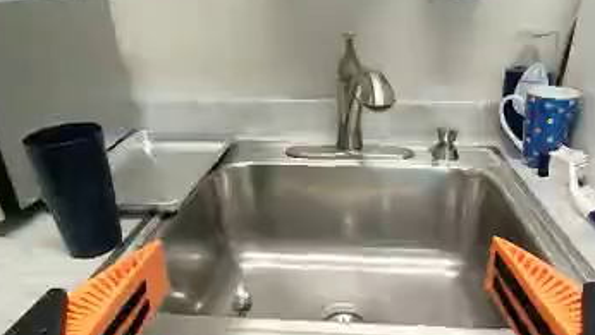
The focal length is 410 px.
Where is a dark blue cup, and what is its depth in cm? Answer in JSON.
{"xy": [76, 189], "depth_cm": 51.7}
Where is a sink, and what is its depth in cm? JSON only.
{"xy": [429, 246], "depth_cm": 83.2}
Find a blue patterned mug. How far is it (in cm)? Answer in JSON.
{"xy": [551, 126], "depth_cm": 73.0}
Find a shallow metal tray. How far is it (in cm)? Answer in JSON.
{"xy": [160, 172], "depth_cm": 78.1}
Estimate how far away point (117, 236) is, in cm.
58.0
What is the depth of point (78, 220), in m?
0.536
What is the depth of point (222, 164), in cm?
82.3
